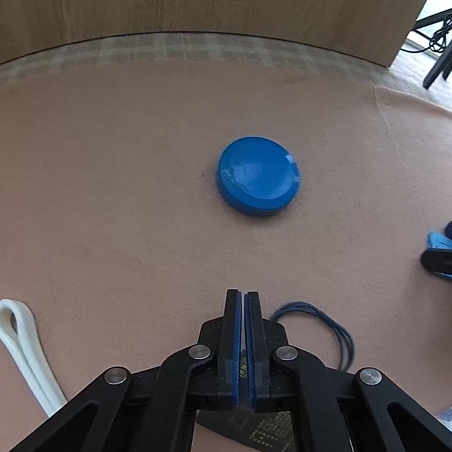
What depth does the camera see the dark card at pixel 267,432 at? 4.7 inches
Does the blue round tin at pixel 258,175 have a width larger than 1.3 inches? Write 1 for yes and 0 for no. 1
Along the viewing direction, how far away is the blue round tin at pixel 258,175? 6.1 inches
